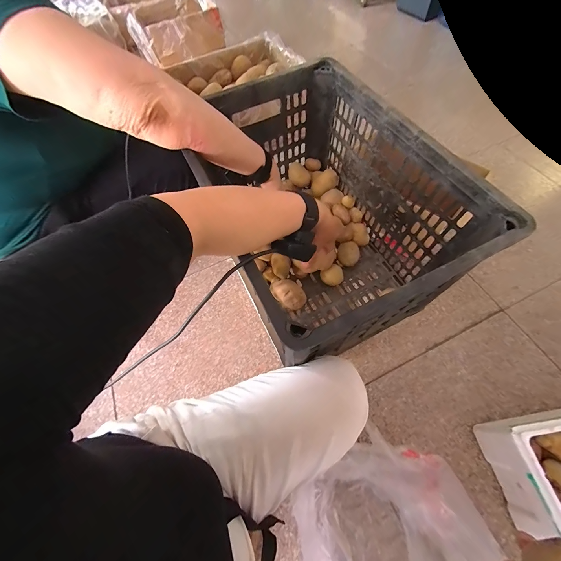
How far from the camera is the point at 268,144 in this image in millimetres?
594

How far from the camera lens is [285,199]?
315 mm

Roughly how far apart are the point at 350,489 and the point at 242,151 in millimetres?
806

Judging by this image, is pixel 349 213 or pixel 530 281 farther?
pixel 530 281

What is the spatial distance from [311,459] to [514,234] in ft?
1.255

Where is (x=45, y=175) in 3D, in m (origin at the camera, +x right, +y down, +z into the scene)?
(-0.466, -0.208, 0.499)

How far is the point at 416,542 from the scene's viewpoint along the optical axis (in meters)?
0.541

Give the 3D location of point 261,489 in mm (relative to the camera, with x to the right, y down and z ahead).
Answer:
(-26, 295, 355)

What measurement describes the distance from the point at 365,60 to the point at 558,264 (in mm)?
1693

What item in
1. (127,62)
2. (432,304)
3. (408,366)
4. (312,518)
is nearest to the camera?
(127,62)

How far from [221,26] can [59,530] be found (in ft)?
6.437

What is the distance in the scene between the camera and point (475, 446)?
660 mm

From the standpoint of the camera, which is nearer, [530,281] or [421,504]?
[421,504]

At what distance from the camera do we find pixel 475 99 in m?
1.414

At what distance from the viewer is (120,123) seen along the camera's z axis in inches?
14.25

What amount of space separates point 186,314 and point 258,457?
0.652m

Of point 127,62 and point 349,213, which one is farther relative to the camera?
point 349,213

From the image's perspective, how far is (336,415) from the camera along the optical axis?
1.112ft

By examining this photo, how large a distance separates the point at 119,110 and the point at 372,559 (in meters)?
0.999

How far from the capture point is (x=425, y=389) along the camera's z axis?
2.381 ft

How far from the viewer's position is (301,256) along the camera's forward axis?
0.360 meters

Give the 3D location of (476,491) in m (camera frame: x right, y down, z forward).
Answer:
(0.483, 0.519, 0.619)

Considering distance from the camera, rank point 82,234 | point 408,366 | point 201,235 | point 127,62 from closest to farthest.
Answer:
point 82,234 < point 201,235 < point 127,62 < point 408,366
